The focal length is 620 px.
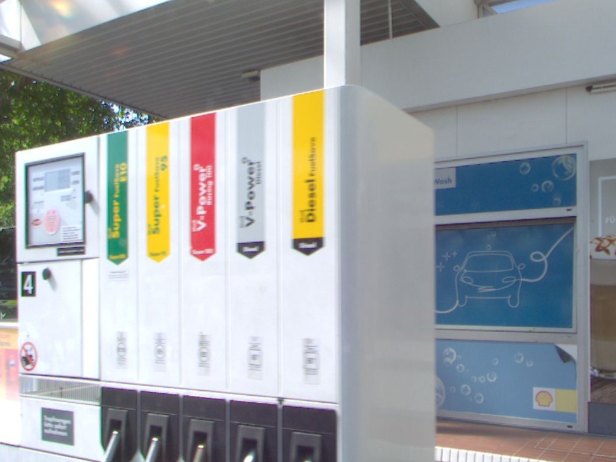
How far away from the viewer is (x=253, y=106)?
1.41 metres

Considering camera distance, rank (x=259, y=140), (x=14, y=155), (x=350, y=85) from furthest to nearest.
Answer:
(x=14, y=155), (x=259, y=140), (x=350, y=85)

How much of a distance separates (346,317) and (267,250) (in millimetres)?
322

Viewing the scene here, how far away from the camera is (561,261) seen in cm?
629

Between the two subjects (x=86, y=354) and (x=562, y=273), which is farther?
(x=86, y=354)

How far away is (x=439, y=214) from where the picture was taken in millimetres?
1701

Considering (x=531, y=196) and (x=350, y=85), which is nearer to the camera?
(x=350, y=85)

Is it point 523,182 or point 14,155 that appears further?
point 523,182

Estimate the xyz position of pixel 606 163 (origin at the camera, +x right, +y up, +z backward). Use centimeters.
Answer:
(293, 63, -607)

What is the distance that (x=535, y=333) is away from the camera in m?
6.30

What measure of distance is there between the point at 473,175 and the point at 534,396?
2358 mm

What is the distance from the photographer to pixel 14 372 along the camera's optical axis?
12121mm

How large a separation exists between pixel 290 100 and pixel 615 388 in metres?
5.62

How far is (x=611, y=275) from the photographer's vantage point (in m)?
5.93

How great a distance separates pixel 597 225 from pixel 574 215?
0.23 metres

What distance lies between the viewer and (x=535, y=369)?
6.25 metres

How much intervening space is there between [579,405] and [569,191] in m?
2.06

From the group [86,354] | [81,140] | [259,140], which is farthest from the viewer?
[86,354]

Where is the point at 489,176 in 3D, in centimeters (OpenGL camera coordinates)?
(195, 56, -668)

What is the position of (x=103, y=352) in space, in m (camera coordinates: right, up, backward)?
(-5.98, -3.43, -18.11)

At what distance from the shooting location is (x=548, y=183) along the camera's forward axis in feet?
20.8

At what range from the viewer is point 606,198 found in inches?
238

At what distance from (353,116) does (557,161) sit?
5.54 metres
